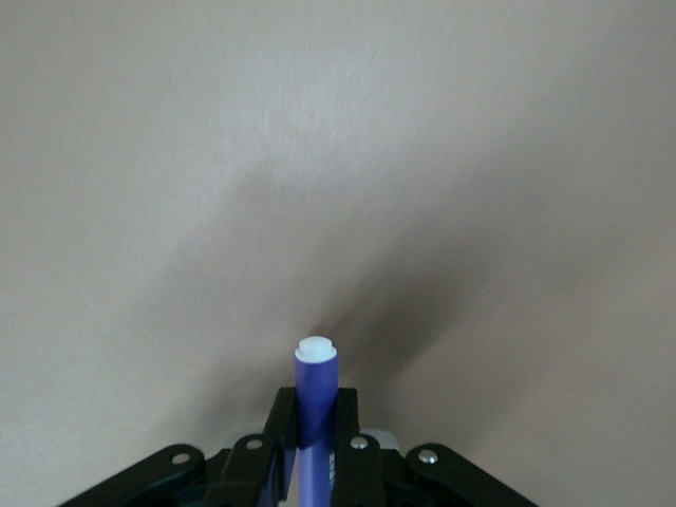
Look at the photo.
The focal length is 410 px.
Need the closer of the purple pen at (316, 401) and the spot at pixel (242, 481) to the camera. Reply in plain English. The spot at pixel (242, 481) is closer.
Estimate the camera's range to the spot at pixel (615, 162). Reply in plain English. It's 167 millimeters away.
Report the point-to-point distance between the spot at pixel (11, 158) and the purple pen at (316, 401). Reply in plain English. It's about 149 millimeters.
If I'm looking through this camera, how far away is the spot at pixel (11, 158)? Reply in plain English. About 157 millimeters.
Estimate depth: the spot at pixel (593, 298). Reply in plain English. It's roughly 174 millimeters from the lens.
